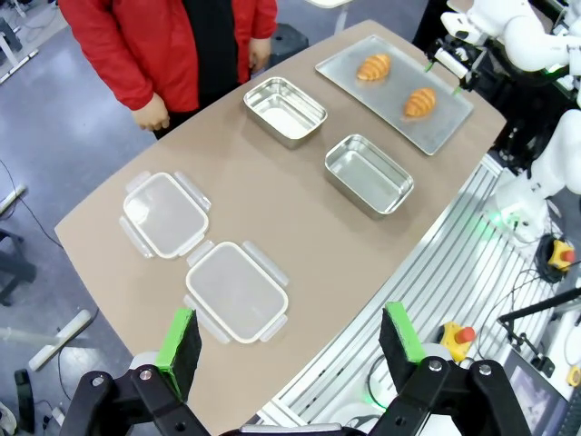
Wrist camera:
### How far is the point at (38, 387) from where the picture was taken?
Looking through the camera, the point at (38, 387) is about 1.211 m away.

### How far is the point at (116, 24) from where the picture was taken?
Looking through the camera, the point at (116, 24) is about 0.563 m away.

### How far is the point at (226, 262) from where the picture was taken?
Looking through the camera, the point at (226, 262) is about 0.643 m away.

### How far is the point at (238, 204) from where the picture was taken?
Looking through the camera, the point at (238, 204) is about 0.693 m away.

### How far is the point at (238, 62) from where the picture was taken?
Looking through the camera, the point at (238, 62) is about 0.880 m away.

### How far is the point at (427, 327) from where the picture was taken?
Looking through the camera, the point at (427, 327) is about 0.757 m away.

